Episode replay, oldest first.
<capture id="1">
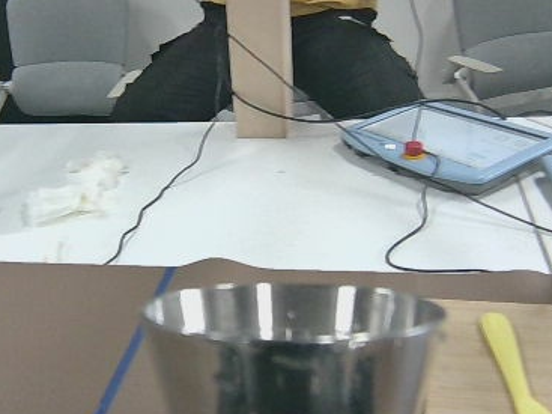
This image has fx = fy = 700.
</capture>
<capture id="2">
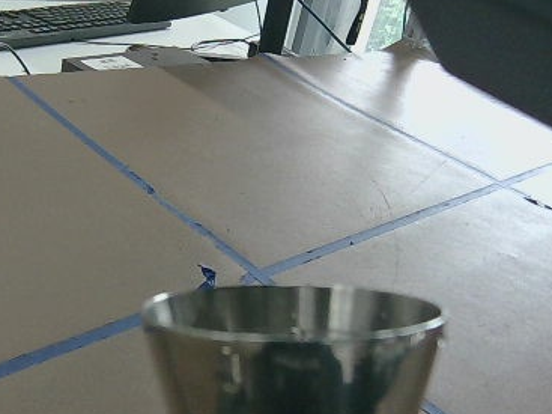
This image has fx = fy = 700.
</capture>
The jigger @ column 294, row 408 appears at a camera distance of 18.3 centimetres.
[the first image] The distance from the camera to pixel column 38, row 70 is 230.0 centimetres.
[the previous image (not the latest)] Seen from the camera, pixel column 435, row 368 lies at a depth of 52.6 centimetres.
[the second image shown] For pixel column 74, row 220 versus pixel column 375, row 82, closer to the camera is pixel column 74, row 220.
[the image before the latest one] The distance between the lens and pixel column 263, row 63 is 121.9 centimetres.
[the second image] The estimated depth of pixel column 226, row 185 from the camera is 63.9 centimetres.
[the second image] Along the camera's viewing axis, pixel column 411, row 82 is 111.9 centimetres out.
